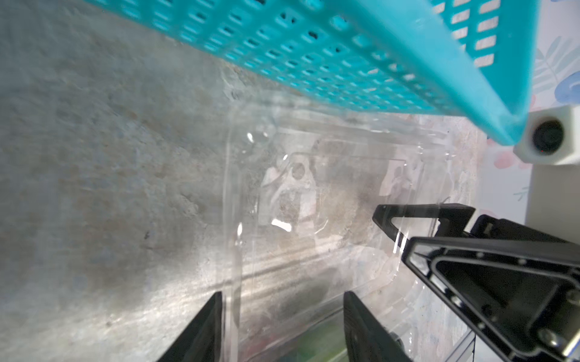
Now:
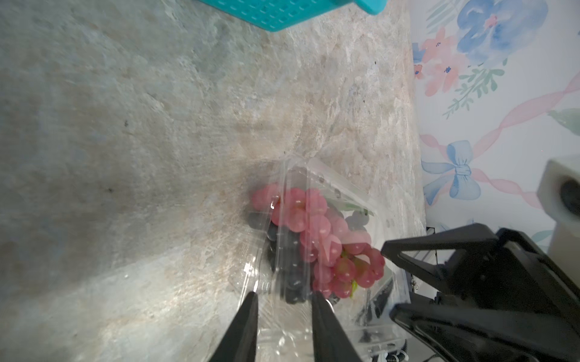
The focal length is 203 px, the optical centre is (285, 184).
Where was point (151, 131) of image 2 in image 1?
[176, 243]
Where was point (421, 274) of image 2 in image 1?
moved
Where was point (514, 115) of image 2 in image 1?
out of view
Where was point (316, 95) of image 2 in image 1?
[377, 177]
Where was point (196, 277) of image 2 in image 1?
out of view
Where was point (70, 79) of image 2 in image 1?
[88, 186]
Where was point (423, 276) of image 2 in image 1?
moved
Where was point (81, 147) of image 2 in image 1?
[82, 274]
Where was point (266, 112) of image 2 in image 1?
[317, 203]
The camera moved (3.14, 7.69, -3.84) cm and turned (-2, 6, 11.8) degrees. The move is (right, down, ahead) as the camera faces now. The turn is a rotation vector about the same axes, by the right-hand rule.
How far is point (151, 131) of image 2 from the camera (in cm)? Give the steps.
Match in image 1: (176, 243)
Lens distortion: small
With the camera's turn undone = (176, 243) rotated by (2, -6, -11.8) degrees = (163, 263)
Shift in y = 263 - 131 = 132 px
Pixels from centre = 263 - 184 = 79 px
Depth = (focal length × move down - pixels from centre × move ahead) / shift = (203 × 7.69 - 79 × (-3.84)) / 132 = (1561.07 - (-303.36)) / 132 = 1864.43 / 132 = 14.1 cm
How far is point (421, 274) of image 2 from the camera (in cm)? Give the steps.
Match in image 1: it moved, so can't triangulate
Estimated depth ≈ 17.2 cm
